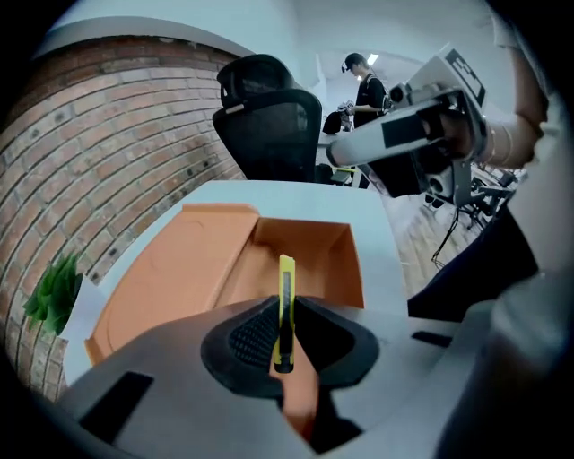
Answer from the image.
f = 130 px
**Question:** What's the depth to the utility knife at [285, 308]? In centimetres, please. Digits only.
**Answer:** 10.9

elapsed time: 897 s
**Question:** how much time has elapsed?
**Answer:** 897 s

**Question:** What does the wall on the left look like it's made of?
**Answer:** It looks like brick.

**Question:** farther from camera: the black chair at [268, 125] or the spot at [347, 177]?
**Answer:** spot at [347, 177]

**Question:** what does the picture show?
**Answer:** A wrist-camera view of a gripper holding a small yellow tool in front of an open box on a table in an office-like room.

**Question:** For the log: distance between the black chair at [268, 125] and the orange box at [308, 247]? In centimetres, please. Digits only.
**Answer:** 44.3

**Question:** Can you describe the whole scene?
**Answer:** A gripper holds a yellow cutter over a white table with an open orange box on it. A black office chair and a brick wall are behind the table, with a potted plant at the left. On the right, someone's arm is by another gripper device, and a person in a dark cap and shirt stands in the background.

